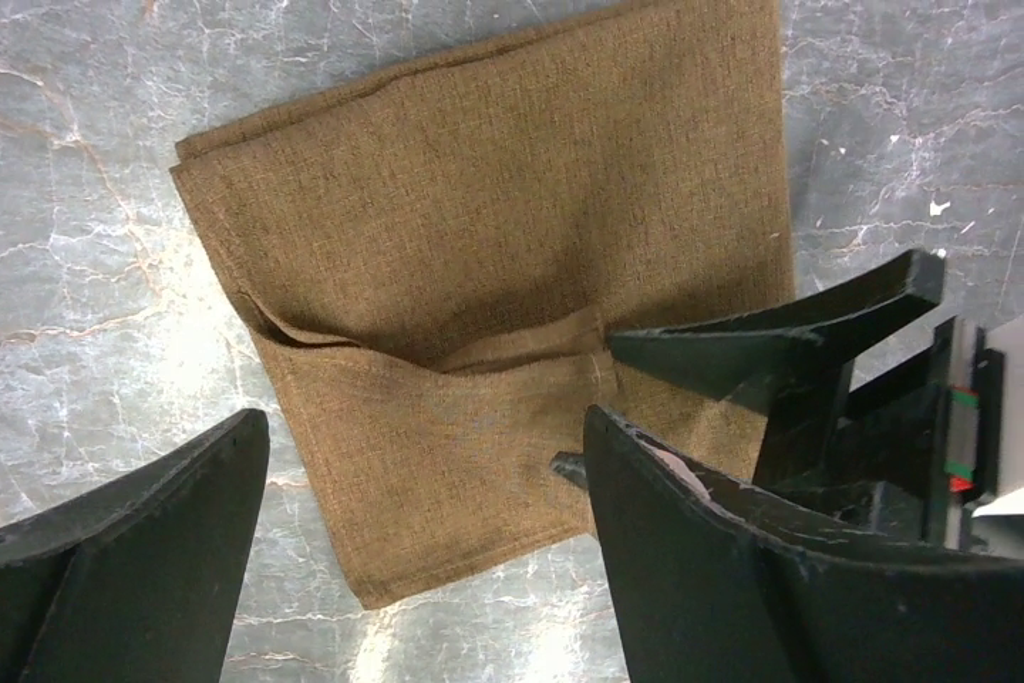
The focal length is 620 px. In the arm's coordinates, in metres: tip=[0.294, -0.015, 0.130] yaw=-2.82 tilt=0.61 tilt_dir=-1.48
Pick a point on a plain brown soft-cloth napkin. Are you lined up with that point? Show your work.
Plain brown soft-cloth napkin: at (511, 199)
Spot straight below the gripper: (383, 311)
Error right in the picture ≈ 0.053 m
Error up in the picture ≈ 0.045 m
Picture right, in the arm's axes = (cos(yaw), sin(yaw)) = (cos(-2.82), sin(-2.82)) = (-0.949, -0.316)
Picture up, in the arm's axes = (-sin(yaw), cos(yaw)) = (0.316, -0.949)
Move = error right × picture right + error up × picture up = 0.053 × (-0.949, -0.316) + 0.045 × (0.316, -0.949) = (-0.036, -0.059) m
Goal = tip + move = (0.294, -0.015) + (-0.036, -0.059) = (0.258, -0.074) m
Distance to move = √((-0.036)² + (-0.059)²) = 0.069 m
Lined up (within 0.02 m)? 0.069 ≥ 0.02, so no
